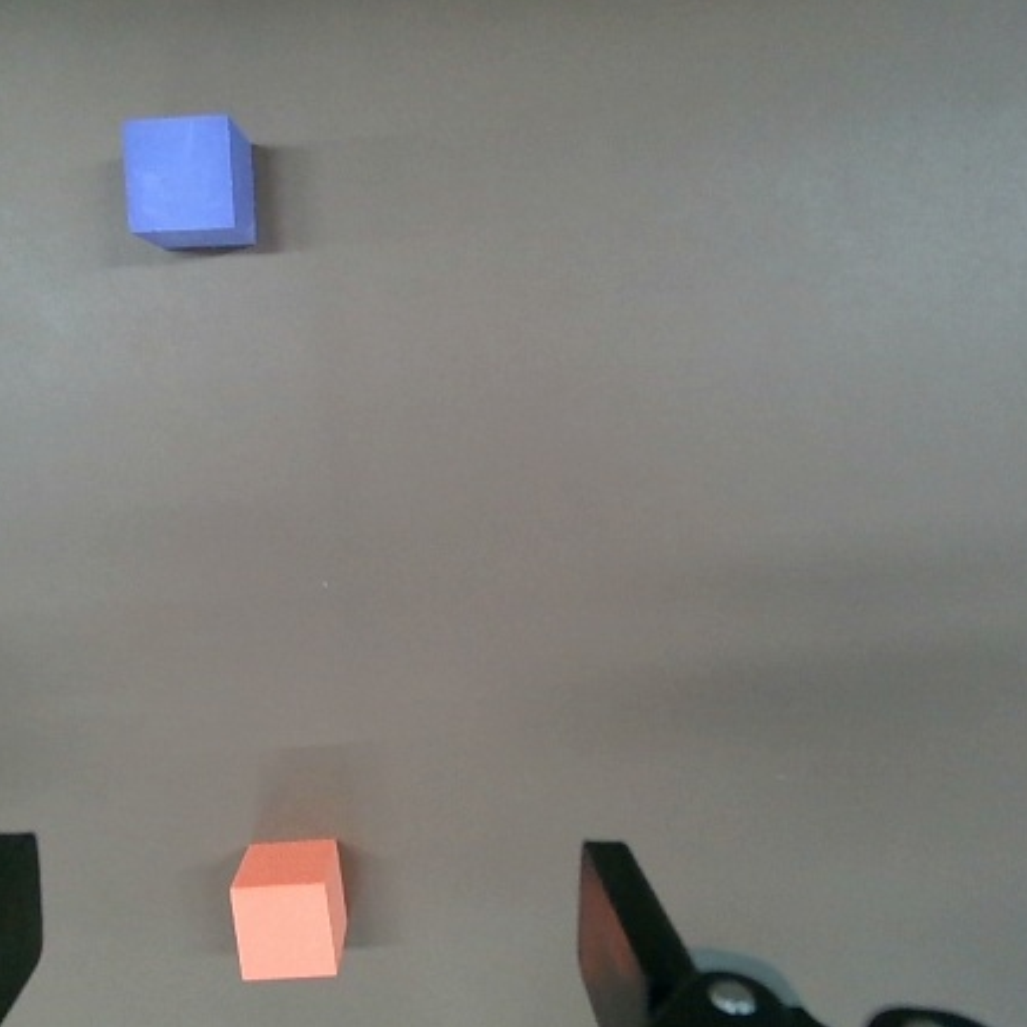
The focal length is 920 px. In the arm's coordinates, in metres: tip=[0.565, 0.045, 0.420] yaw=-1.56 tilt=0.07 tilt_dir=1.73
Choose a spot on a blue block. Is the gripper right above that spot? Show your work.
Blue block: at (190, 188)
Where the gripper would land: (403, 532)
Gap right in the picture: about -0.113 m
Gap up in the picture: about 0.199 m
Picture right, in the arm's axes = (cos(yaw), sin(yaw)) = (cos(-1.56), sin(-1.56)) = (0.011, -1.000)
Picture up, in the arm's axes = (-sin(yaw), cos(yaw)) = (1.000, 0.011)
Move = gap right * picture right + gap up * picture up = -0.113 * (0.011, -1.000) + 0.199 * (1.000, 0.011) = (0.198, 0.115) m
Goal = tip + move = (0.565, 0.045) + (0.198, 0.115) = (0.763, 0.160) m
Distance to move = sqrt(0.198^2 + 0.115^2) = 0.229 m
Lined up (within 0.02 m)? 0.229 >= 0.02, so no
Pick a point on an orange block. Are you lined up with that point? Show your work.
Orange block: at (285, 892)
Where the gripper would land: (403, 532)
Gap right in the picture: about -0.071 m
Gap up in the picture: about -0.217 m
Picture right, in the arm's axes = (cos(yaw), sin(yaw)) = (cos(-1.56), sin(-1.56)) = (0.011, -1.000)
Picture up, in the arm's axes = (-sin(yaw), cos(yaw)) = (1.000, 0.011)
Move = gap right * picture right + gap up * picture up = -0.071 * (0.011, -1.000) + (-0.217) * (1.000, 0.011) = (-0.218, 0.069) m
Goal = tip + move = (0.565, 0.045) + (-0.218, 0.069) = (0.347, 0.114) m
Distance to move = sqrt((-0.218)^2 + 0.069^2) = 0.229 m
Lined up (within 0.02 m)? 0.229 >= 0.02, so no
